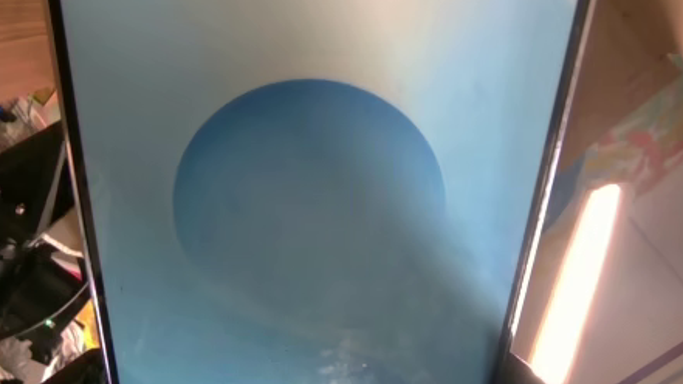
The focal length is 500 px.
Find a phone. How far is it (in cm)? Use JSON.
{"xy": [316, 64], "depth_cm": 6.8}
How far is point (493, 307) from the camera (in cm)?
8.2
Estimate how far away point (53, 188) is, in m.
0.354
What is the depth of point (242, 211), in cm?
7.6
